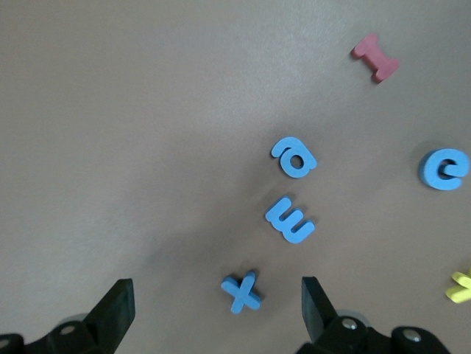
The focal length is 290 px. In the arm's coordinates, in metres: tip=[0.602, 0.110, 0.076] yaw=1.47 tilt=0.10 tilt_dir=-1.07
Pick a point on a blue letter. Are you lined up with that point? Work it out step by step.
Blue letter: at (449, 162)
Going straight down, the gripper lands at: (230, 233)
Gap right in the picture ≈ 0.171 m
Gap up in the picture ≈ 0.059 m
Picture right, in the arm's axes = (cos(yaw), sin(yaw)) = (cos(1.47), sin(1.47)) = (0.101, 0.995)
Picture up, in the arm's axes = (-sin(yaw), cos(yaw)) = (-0.995, 0.101)
Move = gap right × picture right + gap up × picture up = 0.171 × (0.101, 0.995) + 0.059 × (-0.995, 0.101) = (-0.041, 0.176) m
New position = tip + move = (0.602, 0.110) + (-0.041, 0.176) = (0.561, 0.286) m
Distance to move = √((-0.041)² + 0.176²) = 0.181 m
Lined up (within 0.02 m)? 0.181 ≥ 0.02, so no
